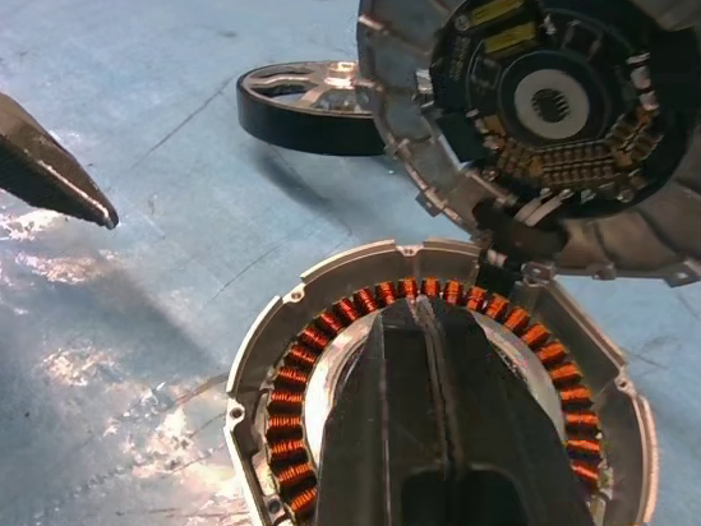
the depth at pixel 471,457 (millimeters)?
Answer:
about 60 mm
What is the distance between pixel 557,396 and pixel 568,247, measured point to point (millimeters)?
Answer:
about 37 mm
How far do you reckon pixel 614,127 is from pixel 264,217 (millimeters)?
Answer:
about 135 mm
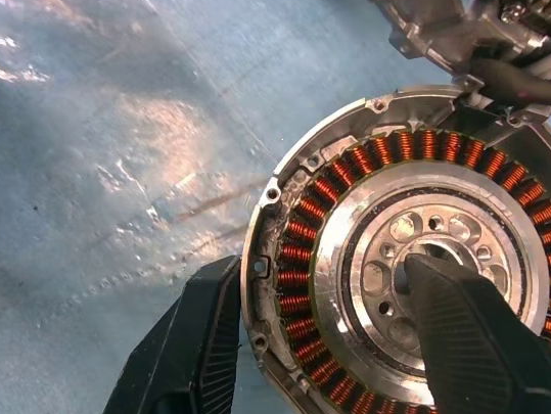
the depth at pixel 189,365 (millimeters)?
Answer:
about 63 mm
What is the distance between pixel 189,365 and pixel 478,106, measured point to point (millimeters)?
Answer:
about 90 mm
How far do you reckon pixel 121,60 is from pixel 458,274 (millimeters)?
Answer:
about 118 mm
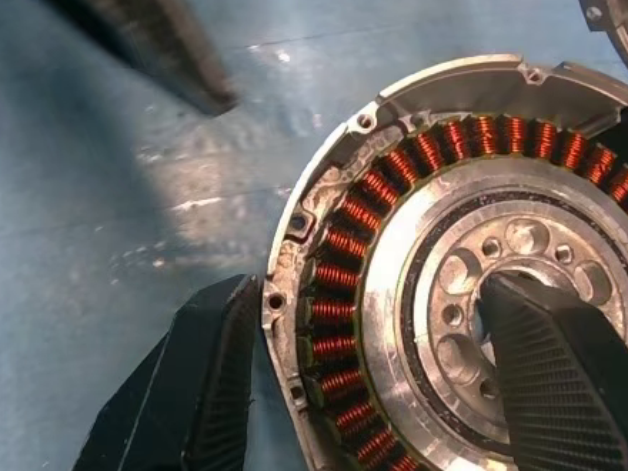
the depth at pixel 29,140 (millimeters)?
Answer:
about 115 mm
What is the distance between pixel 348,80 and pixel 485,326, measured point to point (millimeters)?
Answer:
about 65 mm
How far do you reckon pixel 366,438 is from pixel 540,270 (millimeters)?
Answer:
about 47 mm
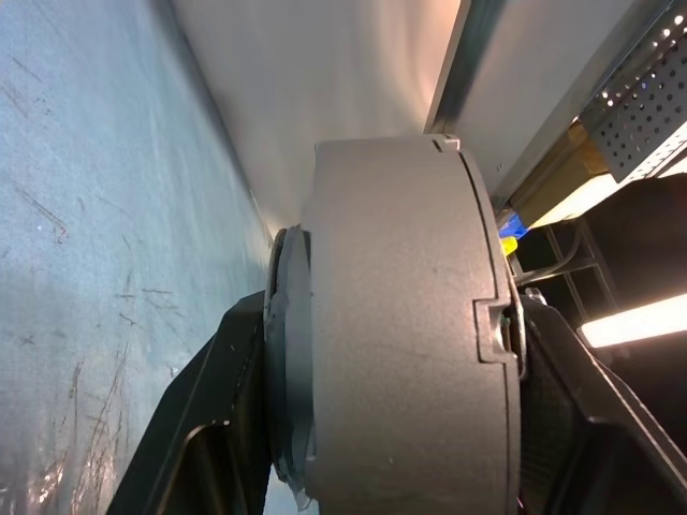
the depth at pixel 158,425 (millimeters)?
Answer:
about 63 mm
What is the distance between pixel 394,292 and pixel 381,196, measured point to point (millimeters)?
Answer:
about 19 mm
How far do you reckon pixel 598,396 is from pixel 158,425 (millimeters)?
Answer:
about 65 mm
